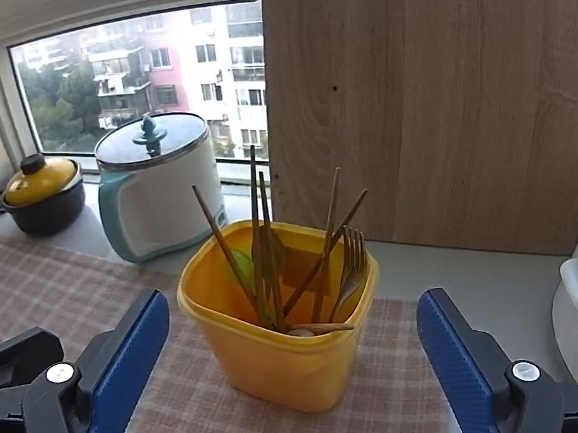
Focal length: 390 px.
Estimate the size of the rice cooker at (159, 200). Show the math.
Actual size ~ 18.8 cm
Endpoints: (143, 116), (170, 251)
Size in the image = sqrt((170 - 143)**2 + (251 - 116)**2) = 138 px
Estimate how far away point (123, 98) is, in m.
0.685
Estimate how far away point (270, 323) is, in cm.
33.4
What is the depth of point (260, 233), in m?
0.343
